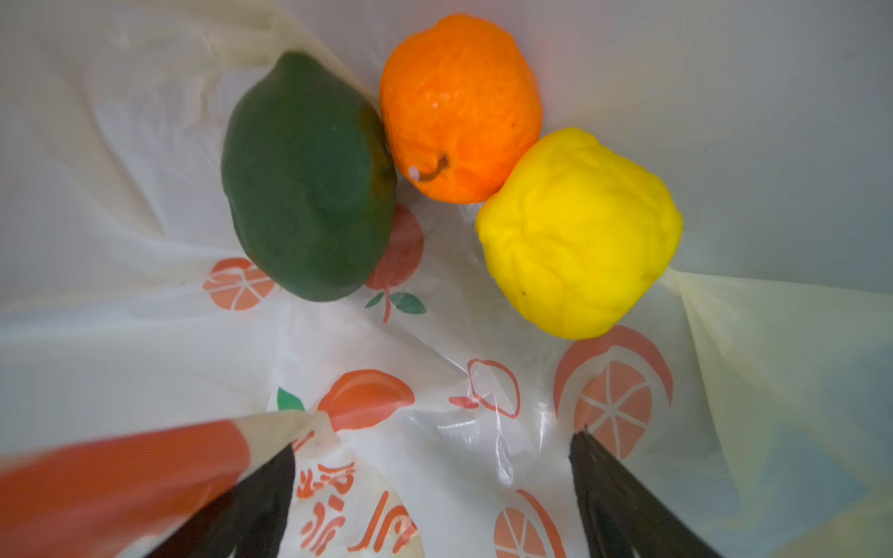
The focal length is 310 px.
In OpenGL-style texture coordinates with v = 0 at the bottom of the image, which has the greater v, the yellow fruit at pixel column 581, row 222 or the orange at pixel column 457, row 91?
the orange

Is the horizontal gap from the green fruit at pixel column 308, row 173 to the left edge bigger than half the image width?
no

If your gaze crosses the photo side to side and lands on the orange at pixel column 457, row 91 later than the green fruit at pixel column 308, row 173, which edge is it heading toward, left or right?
right

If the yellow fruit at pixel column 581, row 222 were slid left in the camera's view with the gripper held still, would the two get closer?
yes

